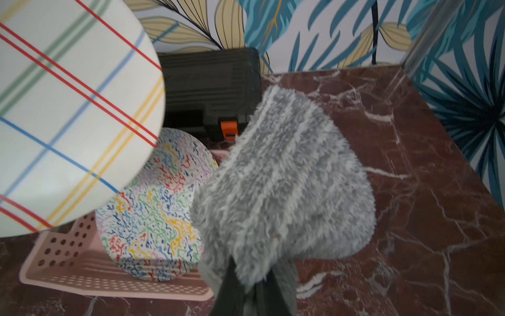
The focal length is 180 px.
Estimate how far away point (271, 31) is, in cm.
50.6
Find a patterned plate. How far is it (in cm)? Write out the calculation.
Pixel: (150, 238)
Edge pixels: (121, 268), (212, 157)
Apparent size = sqrt((212 - 121)**2 + (268 - 157)**2) = 144 px
True size ~ 24.8 cm
Distance from the camera = focal length * true size / apparent size = 180 * 24.8 / 144 = 31.0 cm
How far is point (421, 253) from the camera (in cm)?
29.6
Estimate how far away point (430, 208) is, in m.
0.33
